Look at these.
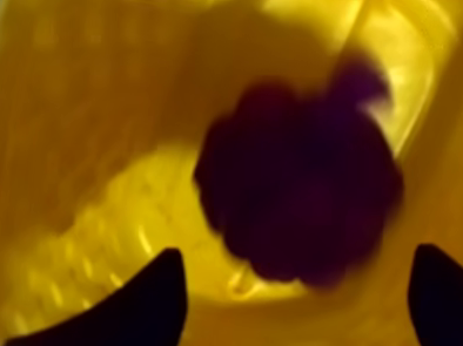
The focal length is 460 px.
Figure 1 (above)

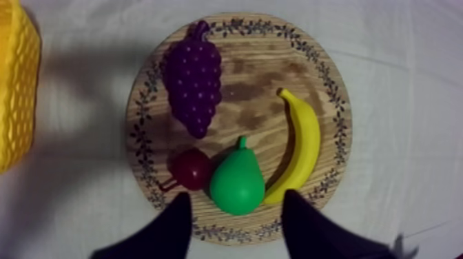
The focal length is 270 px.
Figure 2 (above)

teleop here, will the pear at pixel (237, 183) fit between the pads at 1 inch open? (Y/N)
N

